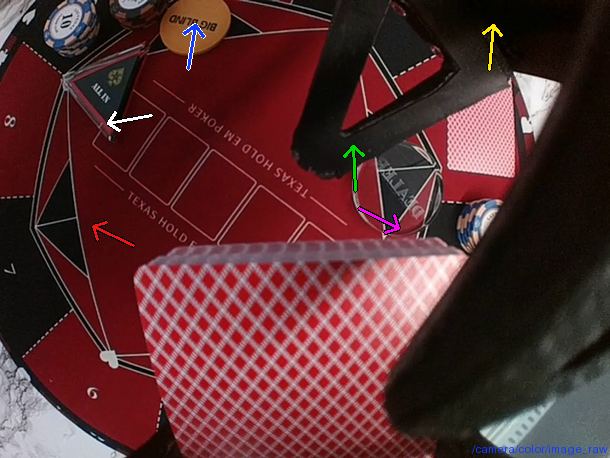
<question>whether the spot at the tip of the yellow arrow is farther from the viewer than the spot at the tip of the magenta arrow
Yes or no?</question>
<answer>no</answer>
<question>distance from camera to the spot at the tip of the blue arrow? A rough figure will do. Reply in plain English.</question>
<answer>Roughly 17 centimetres.</answer>
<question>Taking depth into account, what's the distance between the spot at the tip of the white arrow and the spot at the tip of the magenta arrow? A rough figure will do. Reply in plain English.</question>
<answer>About 20 centimetres, straight-line.</answer>
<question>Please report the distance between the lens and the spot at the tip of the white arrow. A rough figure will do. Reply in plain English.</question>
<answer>Estimated at 17 centimetres.</answer>
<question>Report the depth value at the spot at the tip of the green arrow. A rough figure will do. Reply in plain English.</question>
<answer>9 centimetres or so.</answer>
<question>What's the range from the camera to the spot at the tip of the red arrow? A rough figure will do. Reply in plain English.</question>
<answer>Maybe 18 centimetres.</answer>
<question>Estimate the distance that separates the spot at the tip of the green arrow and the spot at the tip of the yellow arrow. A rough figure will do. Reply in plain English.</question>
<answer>It's about 6 centimetres.</answer>
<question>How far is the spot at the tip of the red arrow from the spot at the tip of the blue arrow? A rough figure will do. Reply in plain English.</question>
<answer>Approximately 15 centimetres.</answer>
